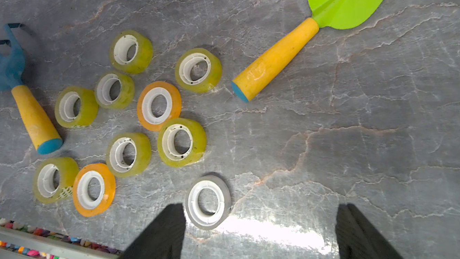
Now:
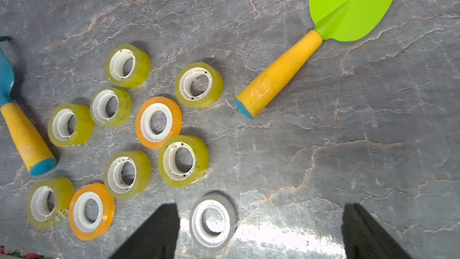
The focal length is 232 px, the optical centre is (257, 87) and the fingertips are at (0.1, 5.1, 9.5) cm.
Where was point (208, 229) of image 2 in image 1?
[204, 208]
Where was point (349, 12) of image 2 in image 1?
[346, 0]
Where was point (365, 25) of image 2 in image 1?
[362, 13]
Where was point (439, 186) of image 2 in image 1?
[431, 172]
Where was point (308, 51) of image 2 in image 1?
[304, 38]
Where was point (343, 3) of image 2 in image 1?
out of view
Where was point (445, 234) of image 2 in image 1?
[435, 220]
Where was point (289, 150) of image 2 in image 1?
[284, 135]
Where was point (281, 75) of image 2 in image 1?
[277, 61]
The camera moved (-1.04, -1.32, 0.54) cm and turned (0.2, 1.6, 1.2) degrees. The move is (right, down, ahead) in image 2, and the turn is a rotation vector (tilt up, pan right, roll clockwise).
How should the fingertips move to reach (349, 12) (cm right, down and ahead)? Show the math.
Same point in image 1: (346, 0)
Lens distortion: small
With the camera's turn undone = (346, 0) rotated by (-0.2, -1.6, -1.2) degrees = (337, 0)
Shift in x = 337 − 349 = -12 px
Pixels from centre = 337 − 257 = 80 px
Depth = (focal length × move right − pixels from centre × move ahead) ÷ shift = (232 × (-1.04) − 80 × 0.54) ÷ (-12) = (-241.28 − 43.2) ÷ (-12) = -284.48 ÷ (-12) = 23.7 cm
Right of the camera ≈ 9.5 cm
Down from the camera ≈ -7.2 cm
Offset = (right, down, depth) − fingertips = (9.5, -7.2, 23.7) − (0.1, 5.1, 9.5) = (9.4, -12.3, 14.2) cm
Is that point where the fingertips would close? no
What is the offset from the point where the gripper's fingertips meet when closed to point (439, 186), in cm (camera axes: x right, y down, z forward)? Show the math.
Same point in image 1: (431, 172)
Lens distortion: small
With the camera's turn undone = (431, 172) rotated by (-0.2, -1.6, -1.2) degrees = (423, 168)
Shift in y = 168 − 186 = -18 px
Pixels from centre = 168 − 87 = 81 px
Depth = (focal length × move down − pixels from centre × move ahead) ÷ shift = (232 × (-1.32) − 81 × 0.54) ÷ (-18) = (-306.24 − 43.74) ÷ (-18) = -349.98 ÷ (-18) = 19.4 cm
Right of the camera ≈ 15.3 cm
Down from the camera ≈ 7.7 cm
Offset = (right, down, depth) − fingertips = (15.3, 7.7, 19.4) − (0.1, 5.1, 9.5) = (15.2, 2.6, 9.9) cm
Is that point where the fingertips would close? no
